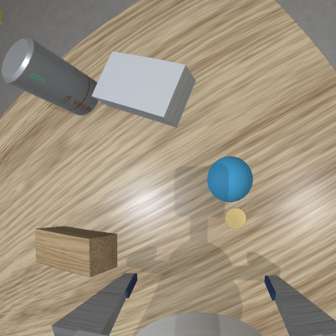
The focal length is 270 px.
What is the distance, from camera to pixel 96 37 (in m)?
0.368

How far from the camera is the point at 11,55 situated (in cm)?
23.5

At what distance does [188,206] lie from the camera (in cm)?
28.5

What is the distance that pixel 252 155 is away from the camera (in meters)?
0.266

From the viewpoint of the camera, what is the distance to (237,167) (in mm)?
231

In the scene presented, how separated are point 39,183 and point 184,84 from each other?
25.8 centimetres

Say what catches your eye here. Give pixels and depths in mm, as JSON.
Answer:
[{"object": "can", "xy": [48, 77], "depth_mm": 256}, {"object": "ball", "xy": [230, 179], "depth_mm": 229}, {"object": "coin", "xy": [235, 218], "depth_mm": 263}, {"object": "block", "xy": [76, 249], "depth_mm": 265}]

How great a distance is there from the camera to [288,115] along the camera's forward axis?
257mm

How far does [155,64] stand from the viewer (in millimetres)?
275

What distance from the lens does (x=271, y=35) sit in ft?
0.893

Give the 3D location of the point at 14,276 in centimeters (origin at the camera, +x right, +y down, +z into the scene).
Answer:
(-26.6, 18.3, 37.9)

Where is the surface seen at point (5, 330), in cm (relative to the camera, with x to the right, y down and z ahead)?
(-32.4, 30.9, 38.6)

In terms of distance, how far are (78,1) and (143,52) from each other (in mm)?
1822
